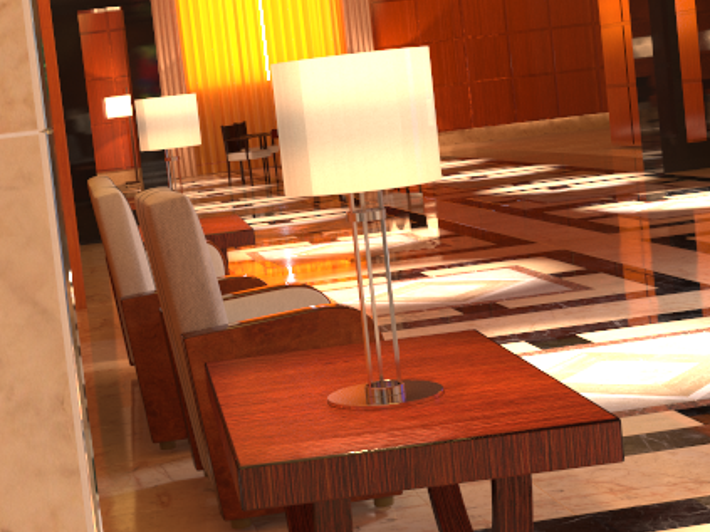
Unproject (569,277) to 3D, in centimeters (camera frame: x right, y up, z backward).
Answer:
(121, -6, -856)

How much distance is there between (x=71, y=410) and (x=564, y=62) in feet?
85.3

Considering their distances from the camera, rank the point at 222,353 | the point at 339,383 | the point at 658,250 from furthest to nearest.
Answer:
the point at 658,250 > the point at 222,353 > the point at 339,383

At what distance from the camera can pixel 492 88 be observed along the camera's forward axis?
26.8 metres

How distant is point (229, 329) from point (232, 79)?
863 inches

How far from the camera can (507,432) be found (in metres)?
2.82

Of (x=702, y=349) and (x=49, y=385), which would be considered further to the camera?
(x=702, y=349)

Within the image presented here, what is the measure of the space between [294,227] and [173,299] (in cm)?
945

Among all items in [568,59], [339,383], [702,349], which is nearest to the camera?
[339,383]

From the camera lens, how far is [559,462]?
2.83 meters

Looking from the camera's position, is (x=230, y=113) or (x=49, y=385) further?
(x=230, y=113)

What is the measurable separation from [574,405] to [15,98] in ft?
5.62

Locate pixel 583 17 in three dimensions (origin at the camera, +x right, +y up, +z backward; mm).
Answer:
(4067, 4458, -26974)

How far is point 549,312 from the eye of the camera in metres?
7.42

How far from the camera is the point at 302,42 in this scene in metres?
26.0

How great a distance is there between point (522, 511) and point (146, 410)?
7.96ft

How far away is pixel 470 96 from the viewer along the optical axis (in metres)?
26.7

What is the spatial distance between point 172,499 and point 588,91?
2333cm

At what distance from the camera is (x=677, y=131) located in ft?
49.9

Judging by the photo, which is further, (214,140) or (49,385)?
(214,140)

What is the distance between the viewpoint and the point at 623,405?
530 cm

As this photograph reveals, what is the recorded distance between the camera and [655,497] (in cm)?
417

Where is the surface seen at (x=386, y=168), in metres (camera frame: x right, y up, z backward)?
(0.06, 0.20, -3.02)
